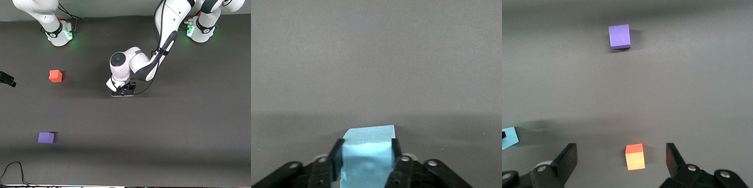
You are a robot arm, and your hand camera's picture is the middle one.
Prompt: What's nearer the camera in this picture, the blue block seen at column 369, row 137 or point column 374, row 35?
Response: The blue block seen at column 369, row 137.

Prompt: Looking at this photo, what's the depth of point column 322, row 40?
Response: Its depth is about 19.8 cm.

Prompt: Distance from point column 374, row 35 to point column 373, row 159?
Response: That's roughly 14.6 cm.

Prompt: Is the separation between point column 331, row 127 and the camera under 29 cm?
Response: Yep

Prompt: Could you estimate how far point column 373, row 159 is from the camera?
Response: Approximately 14.3 cm.

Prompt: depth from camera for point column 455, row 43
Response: Somewhere near 18.8 cm.

